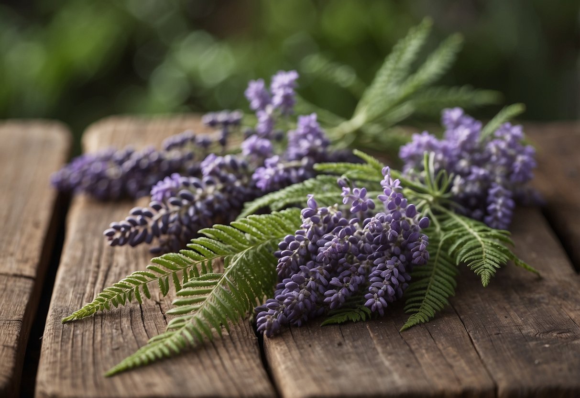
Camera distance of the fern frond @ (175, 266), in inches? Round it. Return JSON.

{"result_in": 18}

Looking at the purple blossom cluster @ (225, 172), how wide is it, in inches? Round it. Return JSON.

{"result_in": 2}

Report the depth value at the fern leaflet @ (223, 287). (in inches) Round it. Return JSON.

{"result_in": 17}

